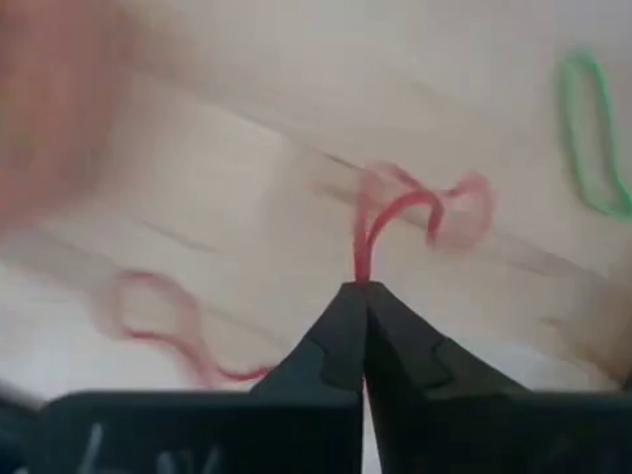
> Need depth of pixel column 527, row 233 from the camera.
Pixel column 527, row 233 sits about 205 millimeters away.
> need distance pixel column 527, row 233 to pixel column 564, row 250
About 21 millimeters apart.
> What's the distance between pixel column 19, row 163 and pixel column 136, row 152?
My estimate is 54 millimeters.
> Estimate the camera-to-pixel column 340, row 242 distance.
Looks like 208 millimeters.
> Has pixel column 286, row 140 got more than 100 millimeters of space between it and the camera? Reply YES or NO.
YES
